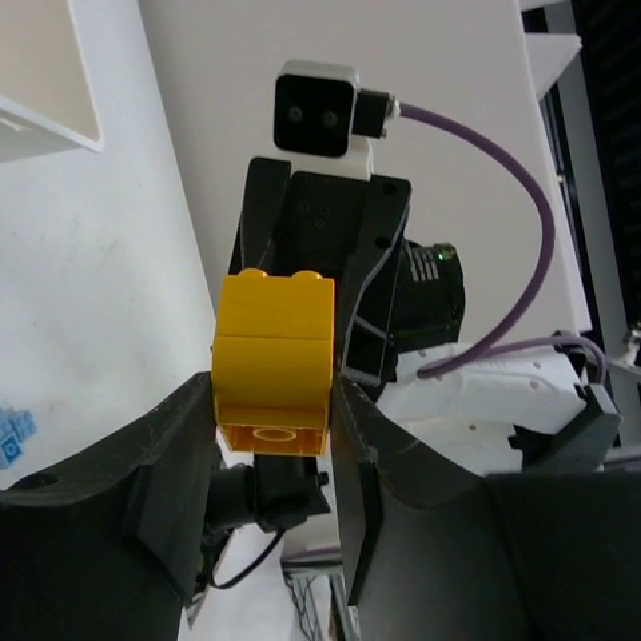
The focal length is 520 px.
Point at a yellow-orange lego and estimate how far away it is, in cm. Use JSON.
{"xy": [273, 350], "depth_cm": 14.0}
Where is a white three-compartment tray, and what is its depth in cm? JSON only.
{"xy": [26, 86], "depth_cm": 30.6}
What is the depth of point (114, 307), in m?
0.481
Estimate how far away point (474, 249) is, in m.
0.790
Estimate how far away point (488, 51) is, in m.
0.754
